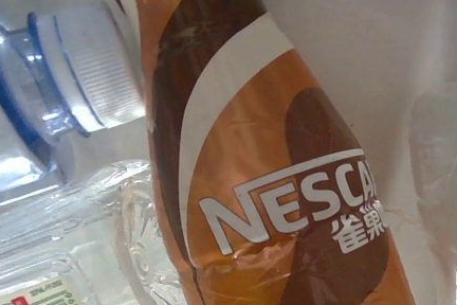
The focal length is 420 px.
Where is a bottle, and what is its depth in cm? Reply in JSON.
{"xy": [281, 249], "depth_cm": 8.3}
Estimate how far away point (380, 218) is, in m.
0.09
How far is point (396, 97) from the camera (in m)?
0.13
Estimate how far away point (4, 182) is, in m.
0.12
